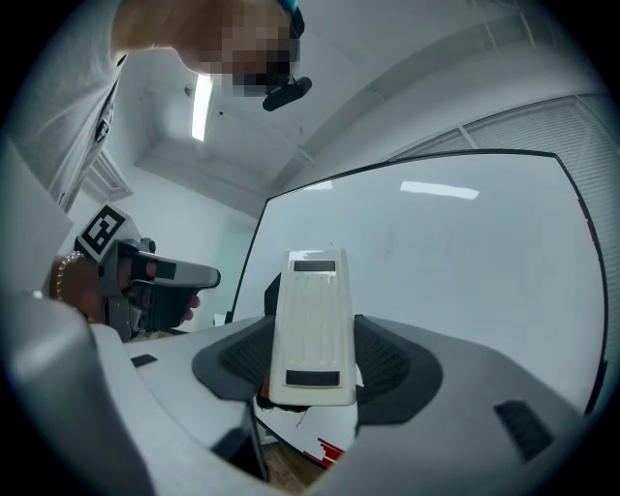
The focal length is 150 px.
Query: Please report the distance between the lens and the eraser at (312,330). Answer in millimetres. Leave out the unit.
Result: 85
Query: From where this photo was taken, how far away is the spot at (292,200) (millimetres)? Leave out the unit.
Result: 605
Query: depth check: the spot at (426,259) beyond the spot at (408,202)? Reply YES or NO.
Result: NO.
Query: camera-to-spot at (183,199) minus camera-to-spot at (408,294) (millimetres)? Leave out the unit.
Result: 1802
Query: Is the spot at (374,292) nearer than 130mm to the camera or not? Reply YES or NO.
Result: NO.
